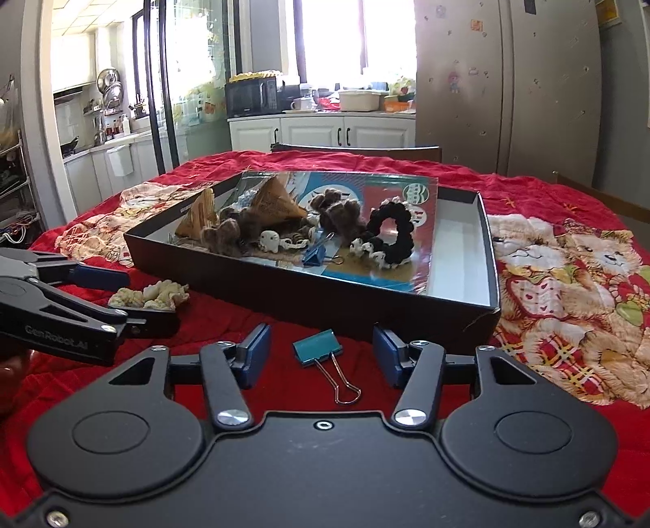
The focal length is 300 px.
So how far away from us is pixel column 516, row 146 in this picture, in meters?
It's about 1.063 m away.
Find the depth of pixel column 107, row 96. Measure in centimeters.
Approximately 262.5 cm.
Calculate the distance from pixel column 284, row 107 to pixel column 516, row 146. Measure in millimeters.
Approximately 1482 mm.
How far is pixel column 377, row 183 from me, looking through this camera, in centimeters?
Maybe 33.6 cm.
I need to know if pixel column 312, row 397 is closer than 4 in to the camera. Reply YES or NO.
NO
